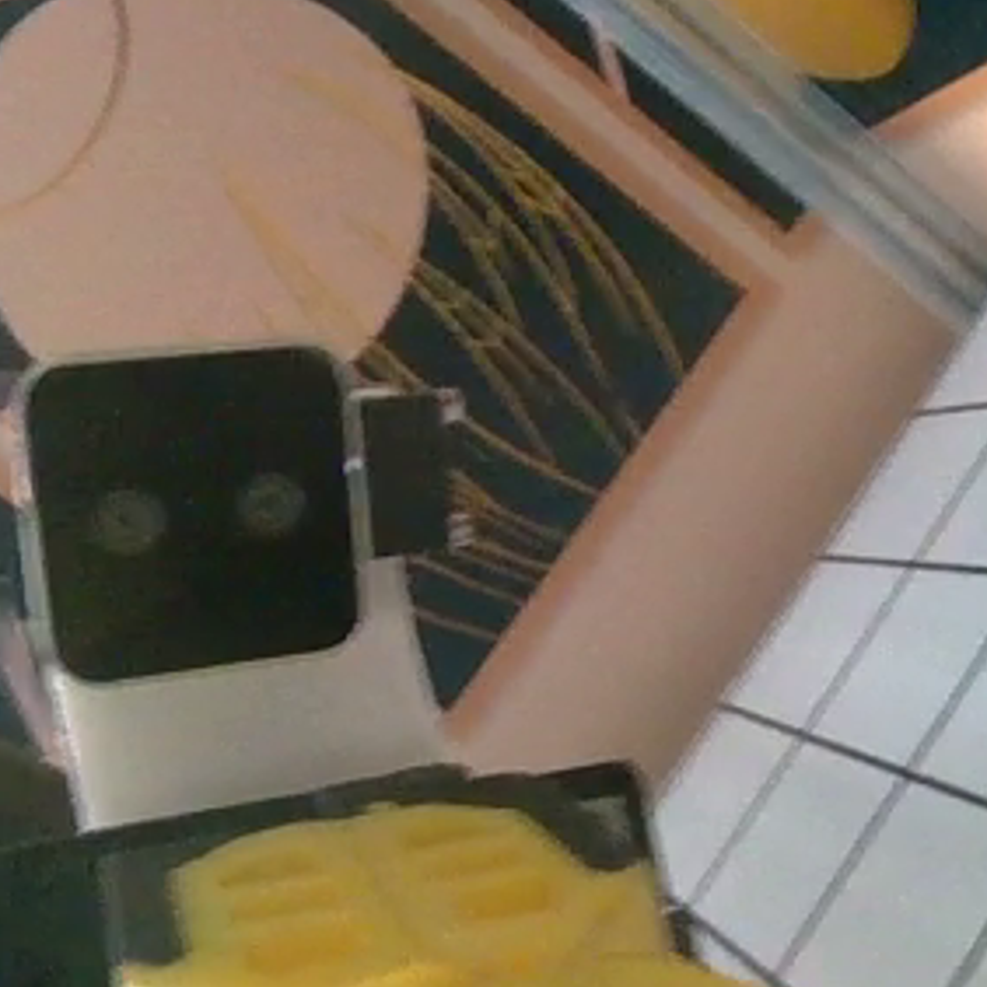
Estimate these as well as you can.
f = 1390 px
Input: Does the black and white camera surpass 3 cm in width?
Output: Yes
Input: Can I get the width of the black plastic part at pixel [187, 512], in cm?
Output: 4.1
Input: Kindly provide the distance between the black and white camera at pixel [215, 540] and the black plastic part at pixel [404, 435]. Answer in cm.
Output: 3.1
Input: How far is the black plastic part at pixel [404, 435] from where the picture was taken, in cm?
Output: 19.3
